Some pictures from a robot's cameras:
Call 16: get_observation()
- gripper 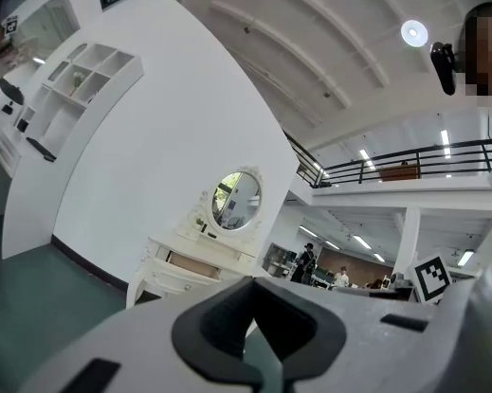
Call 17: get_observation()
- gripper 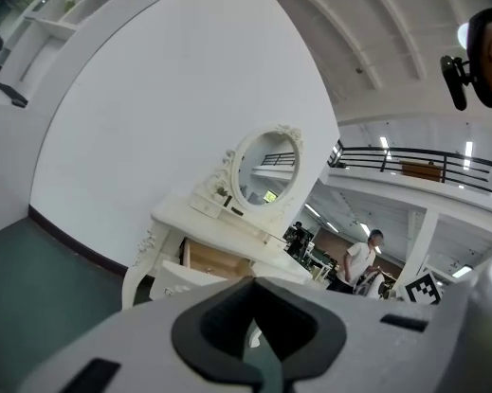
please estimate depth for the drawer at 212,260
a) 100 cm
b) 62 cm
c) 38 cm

b

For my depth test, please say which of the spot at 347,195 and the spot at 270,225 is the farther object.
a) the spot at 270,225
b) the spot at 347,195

b

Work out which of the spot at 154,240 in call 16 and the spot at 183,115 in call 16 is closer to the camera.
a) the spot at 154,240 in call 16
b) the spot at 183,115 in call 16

a

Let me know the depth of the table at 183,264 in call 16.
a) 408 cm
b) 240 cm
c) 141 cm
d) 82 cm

d

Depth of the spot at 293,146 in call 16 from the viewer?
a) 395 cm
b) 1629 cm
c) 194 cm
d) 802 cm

a

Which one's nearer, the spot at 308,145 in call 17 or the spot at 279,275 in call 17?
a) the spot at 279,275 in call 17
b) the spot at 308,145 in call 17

a

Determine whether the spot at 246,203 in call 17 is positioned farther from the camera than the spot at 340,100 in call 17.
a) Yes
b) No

b

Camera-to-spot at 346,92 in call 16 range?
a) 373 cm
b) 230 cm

a

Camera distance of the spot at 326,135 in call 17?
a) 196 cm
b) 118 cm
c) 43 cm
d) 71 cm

b

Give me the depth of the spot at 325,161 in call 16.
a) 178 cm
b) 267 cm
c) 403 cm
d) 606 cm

d

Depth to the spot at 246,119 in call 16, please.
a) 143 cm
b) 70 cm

a

